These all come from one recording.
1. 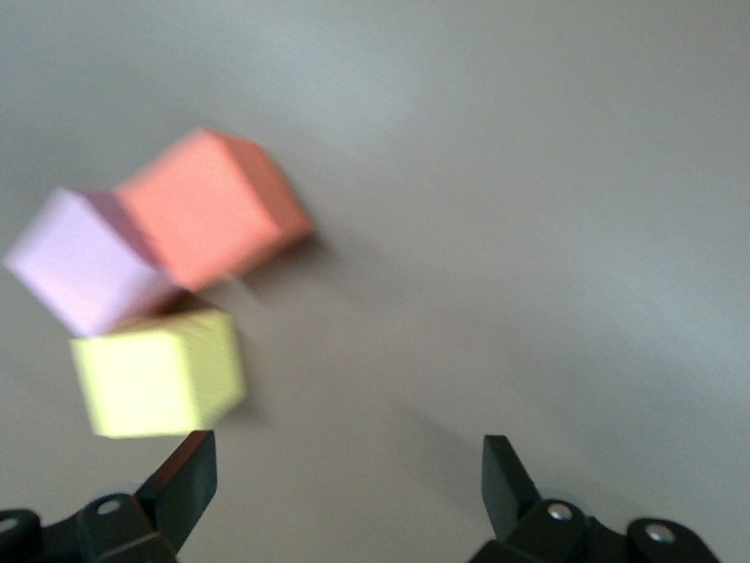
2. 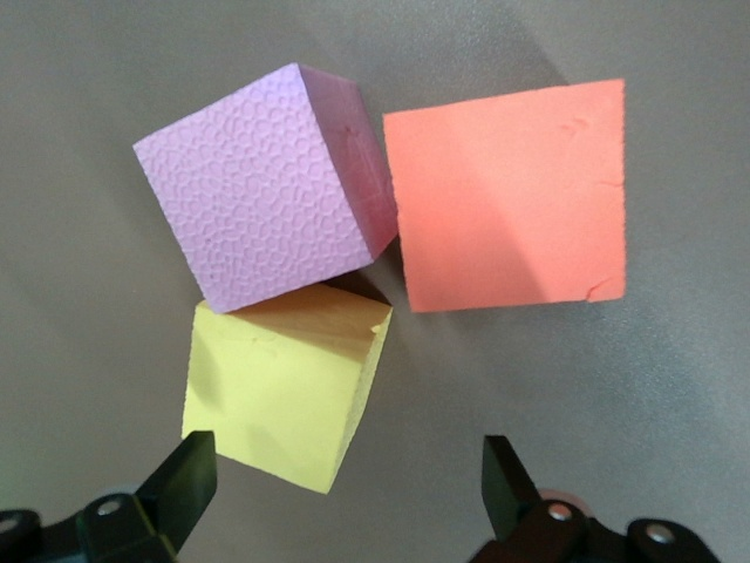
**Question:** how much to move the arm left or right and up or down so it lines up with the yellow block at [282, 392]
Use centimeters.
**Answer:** 2.4 centimeters to the left, then 2.5 centimeters up.

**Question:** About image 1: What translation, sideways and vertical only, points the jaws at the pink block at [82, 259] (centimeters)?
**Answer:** 15.1 centimeters to the left, then 6.9 centimeters up.

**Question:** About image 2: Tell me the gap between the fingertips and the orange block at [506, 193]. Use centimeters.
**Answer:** 10.6 centimeters.

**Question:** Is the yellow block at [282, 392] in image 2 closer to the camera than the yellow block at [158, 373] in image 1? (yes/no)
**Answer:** Yes.

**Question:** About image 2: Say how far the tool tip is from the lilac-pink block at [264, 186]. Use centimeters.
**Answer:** 9.9 centimeters.

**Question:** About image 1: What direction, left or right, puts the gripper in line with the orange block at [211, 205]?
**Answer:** Left.

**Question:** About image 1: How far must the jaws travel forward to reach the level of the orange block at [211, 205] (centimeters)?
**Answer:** 7.7 centimeters.

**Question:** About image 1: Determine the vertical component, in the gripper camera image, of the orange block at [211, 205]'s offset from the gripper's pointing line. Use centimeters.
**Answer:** 9.7 centimeters up.

